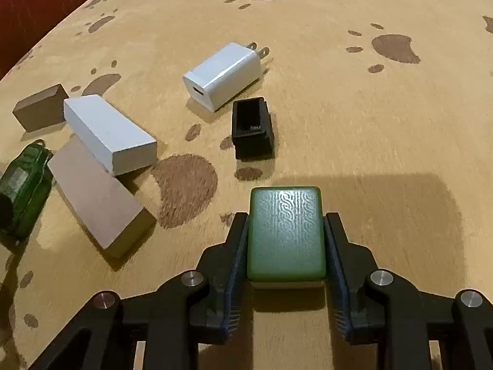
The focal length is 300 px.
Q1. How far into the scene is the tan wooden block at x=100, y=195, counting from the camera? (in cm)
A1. 13.0 centimeters

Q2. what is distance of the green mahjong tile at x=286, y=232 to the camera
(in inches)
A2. 4.1 inches

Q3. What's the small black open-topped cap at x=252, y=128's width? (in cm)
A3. 1.9 centimeters

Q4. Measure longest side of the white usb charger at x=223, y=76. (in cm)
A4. 5.0 centimeters

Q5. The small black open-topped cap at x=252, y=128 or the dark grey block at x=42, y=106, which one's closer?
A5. the small black open-topped cap

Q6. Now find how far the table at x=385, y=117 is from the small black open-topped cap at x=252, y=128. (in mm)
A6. 78 millimeters

